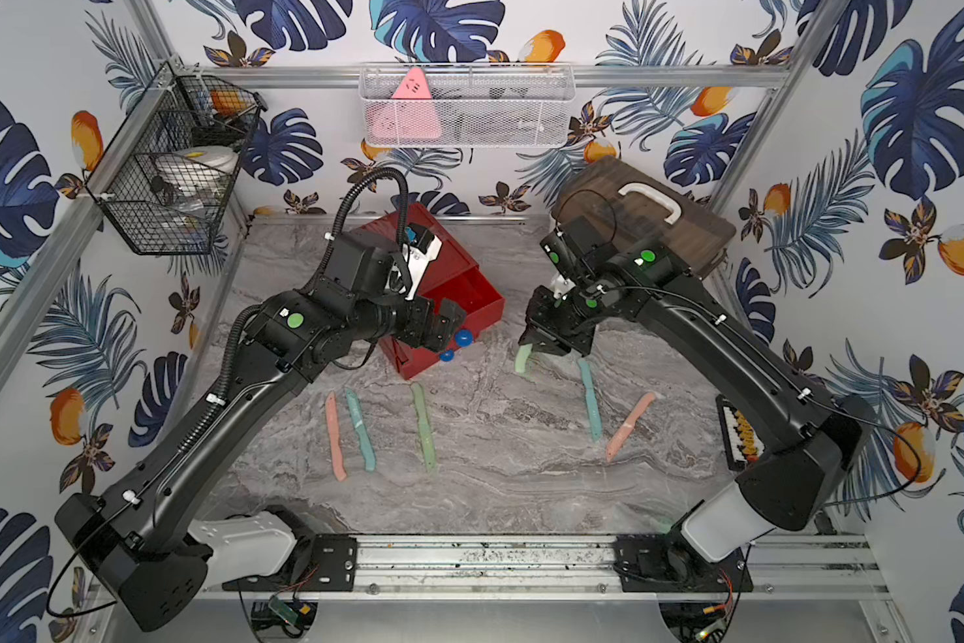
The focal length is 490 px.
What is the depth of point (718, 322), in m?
0.48
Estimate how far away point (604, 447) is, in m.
0.88
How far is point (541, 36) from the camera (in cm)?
90.9
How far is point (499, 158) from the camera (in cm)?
115.0
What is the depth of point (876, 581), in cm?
75.6
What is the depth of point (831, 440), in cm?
41.8
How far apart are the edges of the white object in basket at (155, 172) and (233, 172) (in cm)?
12.9
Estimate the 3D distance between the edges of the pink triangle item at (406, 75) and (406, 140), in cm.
11.6
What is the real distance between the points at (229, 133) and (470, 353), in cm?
63.5
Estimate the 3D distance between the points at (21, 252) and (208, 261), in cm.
50.1
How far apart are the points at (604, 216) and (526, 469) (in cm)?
50.2
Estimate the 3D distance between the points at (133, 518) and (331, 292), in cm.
24.8
